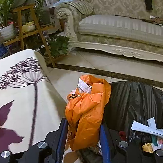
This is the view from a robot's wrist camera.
- Find the distance between the orange plastic bag at (88, 109) and the camera.
- 0.106 m
- Tell me by how much pixel (108, 57) is farther from the camera than the floral tablecloth at (16, 109).
- 1.359 m
- From where the camera is, is the ornate white sofa at (129, 28) the more distant one compared to the black-lined trash bin at (133, 94)? True or false?
- True
- Give the 3D distance separating the orange plastic bag at (88, 109) and the floral tablecloth at (16, 109).
- 0.138 m
- How far into the scene is pixel (84, 68), counting from the camera?
- 1.384 m
